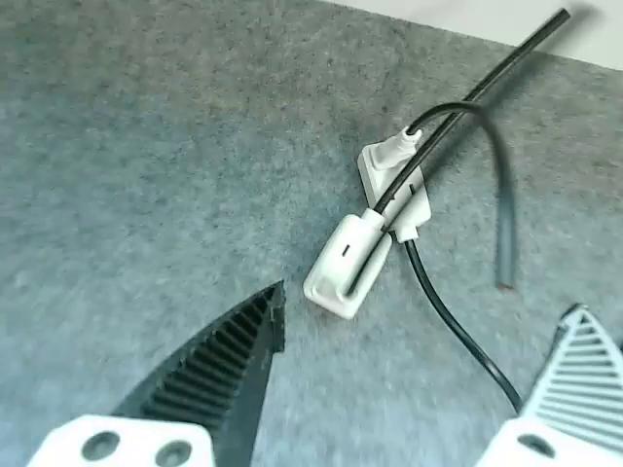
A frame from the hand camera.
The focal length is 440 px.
* **the white plug at (393, 171) observed depth (centimetres):** 24.1
* **the surface at (317, 430) depth estimate (centimetres):** 23.0
* **the white outlet socket at (346, 264) distance from viewpoint (centimetres):** 22.6
* **range to the surface at (26, 217) (centimetres):** 24.1
* **viewer distance to the surface at (395, 273) (centimetres):** 25.2
* **range the white outlet socket at (346, 264) to the white plug at (393, 171) (centimetres):** 5.9
* **distance camera to the surface at (42, 400) (centimetres):** 22.2
